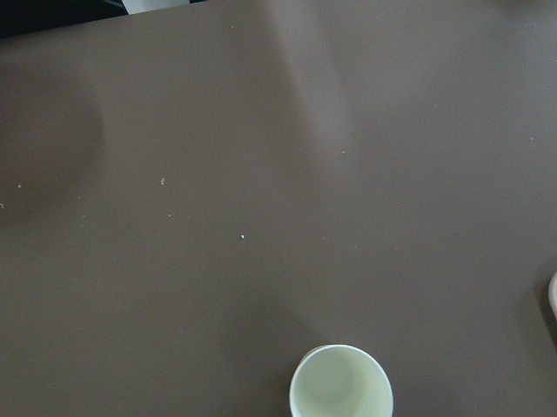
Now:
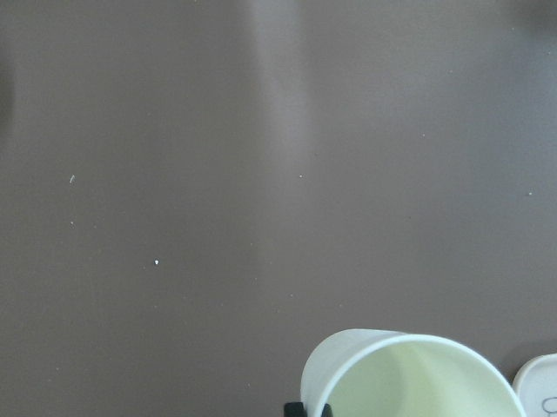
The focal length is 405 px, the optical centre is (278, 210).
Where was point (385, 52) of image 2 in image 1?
[390, 43]
